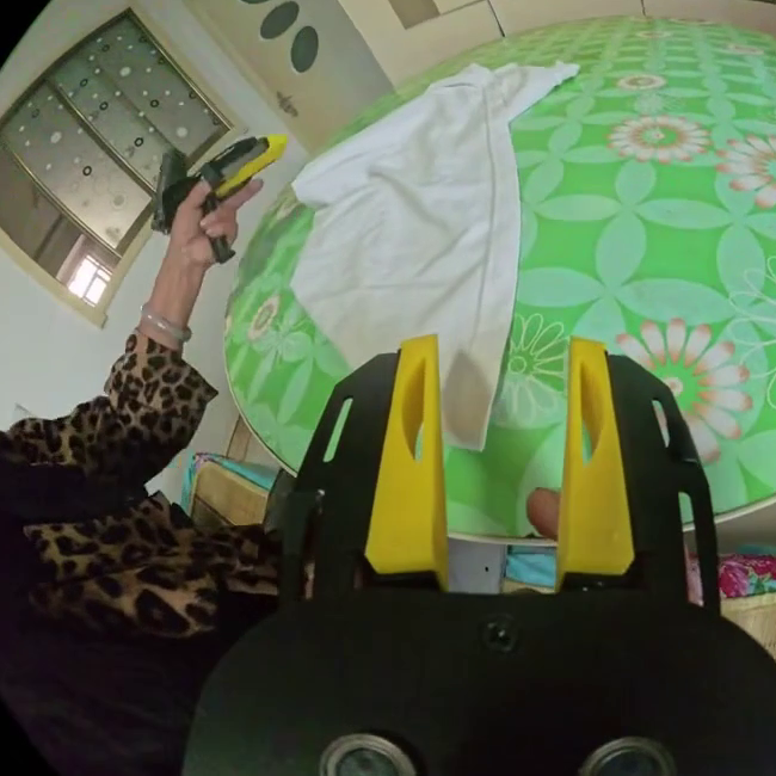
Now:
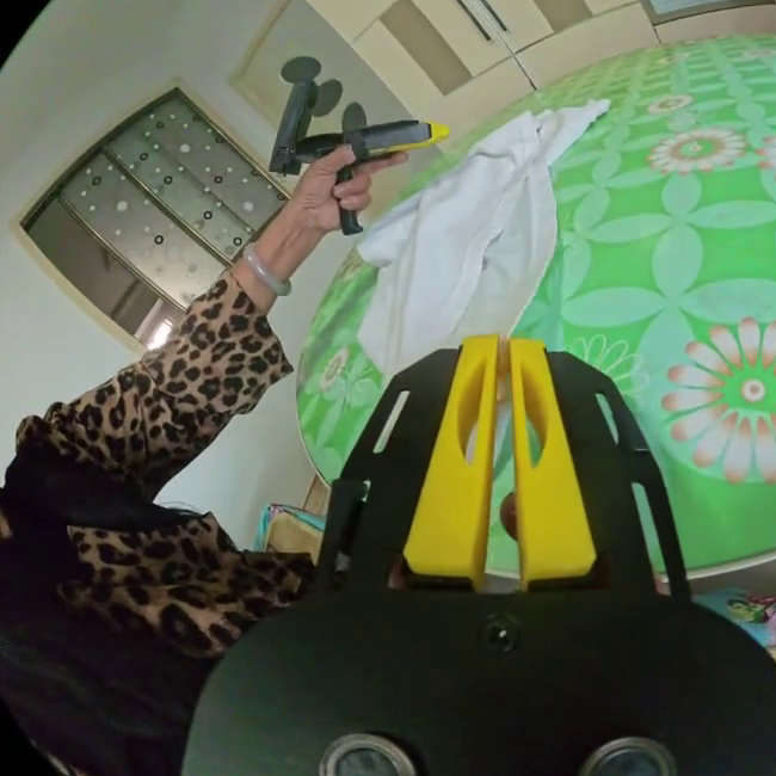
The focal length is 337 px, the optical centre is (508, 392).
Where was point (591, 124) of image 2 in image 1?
[556, 87]
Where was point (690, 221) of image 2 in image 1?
[638, 212]
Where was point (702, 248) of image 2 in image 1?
[646, 242]
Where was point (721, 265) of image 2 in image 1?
[661, 262]
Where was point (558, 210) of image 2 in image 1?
[515, 177]
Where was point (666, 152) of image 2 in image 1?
[627, 133]
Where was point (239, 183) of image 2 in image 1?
[175, 107]
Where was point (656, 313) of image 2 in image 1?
[592, 300]
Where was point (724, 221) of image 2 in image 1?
[671, 218]
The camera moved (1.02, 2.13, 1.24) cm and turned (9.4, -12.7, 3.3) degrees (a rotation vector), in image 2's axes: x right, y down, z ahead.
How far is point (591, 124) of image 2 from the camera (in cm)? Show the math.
Same point in image 1: (556, 87)
Lens distortion: too large to triangulate
Depth ≈ 47.6 cm
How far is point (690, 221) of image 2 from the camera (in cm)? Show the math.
Same point in image 1: (638, 212)
Lens distortion: too large to triangulate
Depth ≈ 24.9 cm
